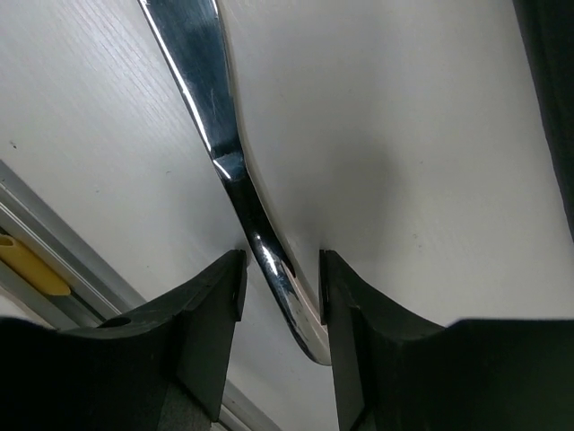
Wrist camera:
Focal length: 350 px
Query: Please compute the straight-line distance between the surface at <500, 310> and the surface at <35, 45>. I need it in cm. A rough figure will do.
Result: About 21 cm apart.
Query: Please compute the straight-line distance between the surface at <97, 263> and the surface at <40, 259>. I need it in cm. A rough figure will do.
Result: About 3 cm apart.
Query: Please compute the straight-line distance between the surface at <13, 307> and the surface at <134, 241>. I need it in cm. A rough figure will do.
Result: About 7 cm apart.
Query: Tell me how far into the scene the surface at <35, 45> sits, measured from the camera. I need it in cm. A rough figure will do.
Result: Roughly 11 cm from the viewpoint.
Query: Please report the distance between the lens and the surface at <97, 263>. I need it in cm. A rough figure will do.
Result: About 15 cm from the camera.
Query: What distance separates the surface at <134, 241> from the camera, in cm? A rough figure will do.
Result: Estimated at 15 cm.
